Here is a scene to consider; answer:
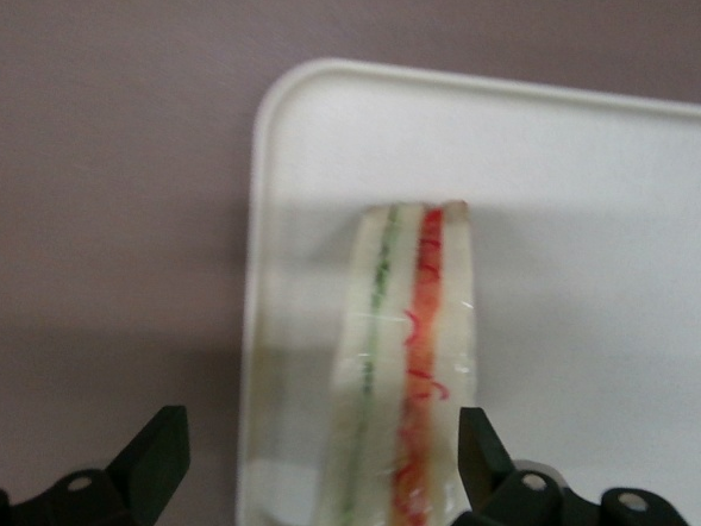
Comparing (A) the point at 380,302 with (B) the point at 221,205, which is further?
(B) the point at 221,205

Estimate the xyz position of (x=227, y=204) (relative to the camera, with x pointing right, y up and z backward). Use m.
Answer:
(-0.058, 0.028, -0.222)

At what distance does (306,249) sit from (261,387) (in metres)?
0.078

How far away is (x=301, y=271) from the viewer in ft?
0.742

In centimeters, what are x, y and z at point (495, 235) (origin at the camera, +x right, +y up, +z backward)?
(7.0, 1.3, -22.1)

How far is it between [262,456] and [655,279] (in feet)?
0.735

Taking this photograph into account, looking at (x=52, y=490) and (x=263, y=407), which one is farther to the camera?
(x=263, y=407)

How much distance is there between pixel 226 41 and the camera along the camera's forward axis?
205 millimetres

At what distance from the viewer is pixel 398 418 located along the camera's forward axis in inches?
6.41

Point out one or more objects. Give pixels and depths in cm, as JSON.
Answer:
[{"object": "cream tray", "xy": [596, 212], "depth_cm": 21.8}, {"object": "sandwich", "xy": [405, 392], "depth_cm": 16.5}]

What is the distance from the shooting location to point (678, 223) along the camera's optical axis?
0.717 feet

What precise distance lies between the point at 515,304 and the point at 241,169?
14.9 centimetres

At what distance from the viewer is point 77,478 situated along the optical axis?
4.20 inches

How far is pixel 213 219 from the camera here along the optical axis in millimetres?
224

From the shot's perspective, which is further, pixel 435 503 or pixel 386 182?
pixel 386 182

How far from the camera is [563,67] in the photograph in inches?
8.05

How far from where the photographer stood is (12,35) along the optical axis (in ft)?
0.674

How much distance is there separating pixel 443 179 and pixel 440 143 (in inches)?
0.64
